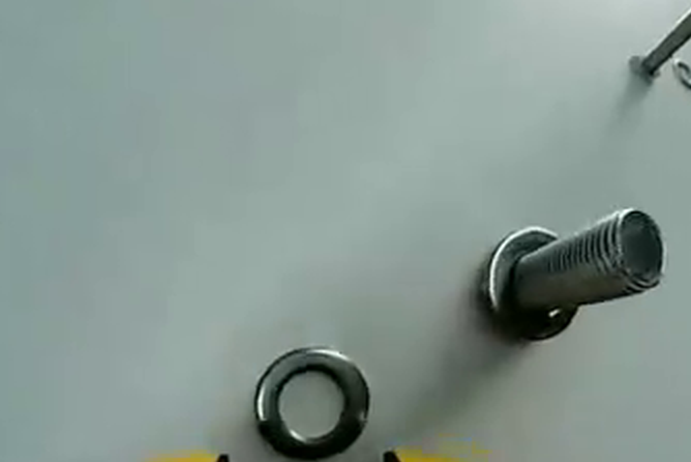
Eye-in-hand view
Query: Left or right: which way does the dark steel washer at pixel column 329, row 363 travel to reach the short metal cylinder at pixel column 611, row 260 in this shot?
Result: Right
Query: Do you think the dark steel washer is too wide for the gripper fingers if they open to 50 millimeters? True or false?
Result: False
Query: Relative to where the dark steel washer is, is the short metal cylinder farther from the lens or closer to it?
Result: Closer
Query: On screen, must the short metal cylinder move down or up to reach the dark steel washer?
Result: Down
